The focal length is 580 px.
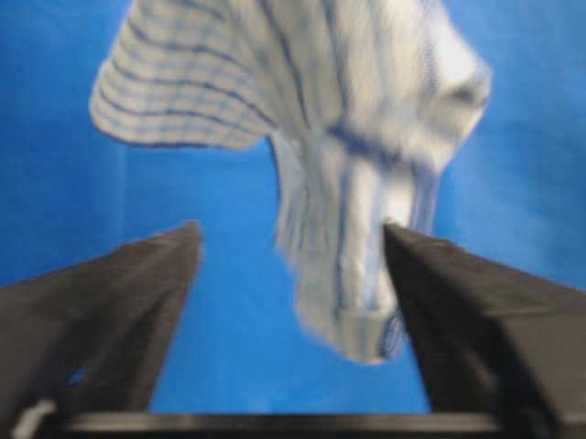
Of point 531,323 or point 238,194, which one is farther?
point 238,194

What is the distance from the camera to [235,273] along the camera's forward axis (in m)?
0.529

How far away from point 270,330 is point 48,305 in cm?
42.2

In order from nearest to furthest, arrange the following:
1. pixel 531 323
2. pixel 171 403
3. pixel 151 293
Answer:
pixel 531 323
pixel 151 293
pixel 171 403

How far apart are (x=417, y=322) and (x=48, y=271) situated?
431mm

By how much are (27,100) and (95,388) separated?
0.487 meters

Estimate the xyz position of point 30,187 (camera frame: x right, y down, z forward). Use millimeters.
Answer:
(-226, -24, 521)

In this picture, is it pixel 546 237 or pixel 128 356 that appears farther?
pixel 546 237

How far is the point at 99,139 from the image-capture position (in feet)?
1.775

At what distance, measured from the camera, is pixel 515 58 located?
57.2 centimetres

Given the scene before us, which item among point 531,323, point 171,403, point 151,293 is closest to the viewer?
point 531,323

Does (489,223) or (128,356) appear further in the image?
(489,223)

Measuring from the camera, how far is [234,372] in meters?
0.499

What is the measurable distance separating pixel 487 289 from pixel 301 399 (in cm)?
41.5

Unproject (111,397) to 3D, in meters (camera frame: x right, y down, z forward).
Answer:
(-0.037, 0.039, 0.124)

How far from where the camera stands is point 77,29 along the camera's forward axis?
1.876ft

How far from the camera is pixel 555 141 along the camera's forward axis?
56.8cm

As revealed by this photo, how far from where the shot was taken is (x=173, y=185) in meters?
0.552

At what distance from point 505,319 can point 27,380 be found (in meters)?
0.074

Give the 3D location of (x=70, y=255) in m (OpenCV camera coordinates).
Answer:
(-0.186, 0.036, 0.508)

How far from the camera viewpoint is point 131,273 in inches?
4.61

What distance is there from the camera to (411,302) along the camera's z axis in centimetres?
14.1
